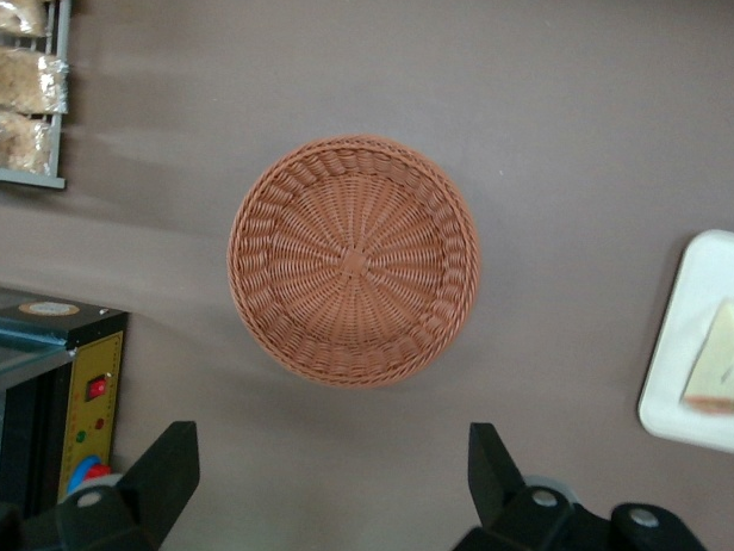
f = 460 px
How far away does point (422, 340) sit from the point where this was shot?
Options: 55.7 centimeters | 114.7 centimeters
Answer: 55.7 centimeters
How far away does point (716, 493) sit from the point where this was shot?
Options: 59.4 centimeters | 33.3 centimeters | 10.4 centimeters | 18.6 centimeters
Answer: 59.4 centimeters
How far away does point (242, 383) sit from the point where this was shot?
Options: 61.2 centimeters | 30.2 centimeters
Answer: 61.2 centimeters
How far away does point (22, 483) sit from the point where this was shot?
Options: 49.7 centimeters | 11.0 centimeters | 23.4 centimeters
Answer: 49.7 centimeters
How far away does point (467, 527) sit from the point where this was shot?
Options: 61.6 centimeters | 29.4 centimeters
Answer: 61.6 centimeters
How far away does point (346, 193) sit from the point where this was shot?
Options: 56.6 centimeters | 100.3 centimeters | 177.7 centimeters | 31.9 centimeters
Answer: 56.6 centimeters
